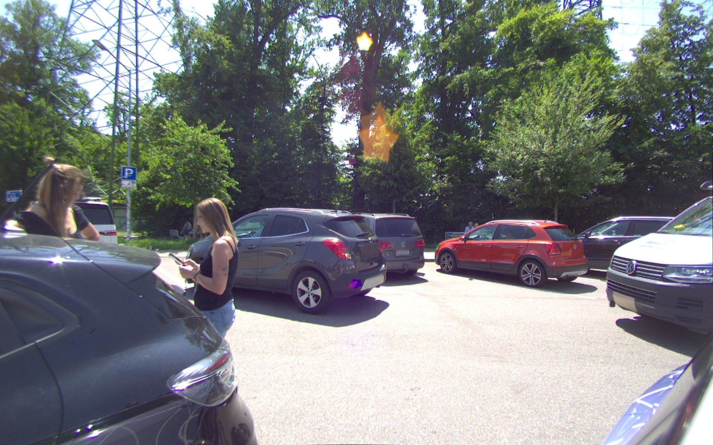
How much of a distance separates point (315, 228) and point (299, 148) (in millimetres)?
23564

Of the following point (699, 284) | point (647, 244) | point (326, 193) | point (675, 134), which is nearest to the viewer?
point (699, 284)

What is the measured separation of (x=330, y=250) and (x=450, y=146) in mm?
22163

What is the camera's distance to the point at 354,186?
2744 cm

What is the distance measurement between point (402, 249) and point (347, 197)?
78.3 ft

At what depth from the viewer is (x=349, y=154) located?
1121 inches

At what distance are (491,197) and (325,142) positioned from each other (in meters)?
12.0

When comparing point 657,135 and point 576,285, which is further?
point 657,135

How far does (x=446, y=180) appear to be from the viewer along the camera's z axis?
89.6 feet

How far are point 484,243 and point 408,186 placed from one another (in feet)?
29.8

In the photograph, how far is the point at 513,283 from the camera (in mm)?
8530

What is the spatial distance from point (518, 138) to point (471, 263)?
444 inches

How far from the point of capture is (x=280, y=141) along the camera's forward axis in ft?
101

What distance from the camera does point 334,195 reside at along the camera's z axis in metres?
27.5

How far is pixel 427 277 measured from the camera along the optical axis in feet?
30.7

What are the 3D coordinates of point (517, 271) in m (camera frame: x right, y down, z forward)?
(3.87, 1.19, 8.61)

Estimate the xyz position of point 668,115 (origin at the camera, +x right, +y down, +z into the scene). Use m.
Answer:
(18.54, -5.82, 21.58)

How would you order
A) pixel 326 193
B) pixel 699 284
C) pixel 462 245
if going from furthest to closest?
pixel 326 193 > pixel 462 245 > pixel 699 284

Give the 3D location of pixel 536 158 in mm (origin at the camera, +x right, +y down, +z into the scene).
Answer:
(8874, -2781, 17682)

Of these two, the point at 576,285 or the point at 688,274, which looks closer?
the point at 688,274

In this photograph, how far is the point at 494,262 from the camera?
911cm

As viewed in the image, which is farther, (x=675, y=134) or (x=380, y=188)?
(x=675, y=134)

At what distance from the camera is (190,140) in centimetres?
1776
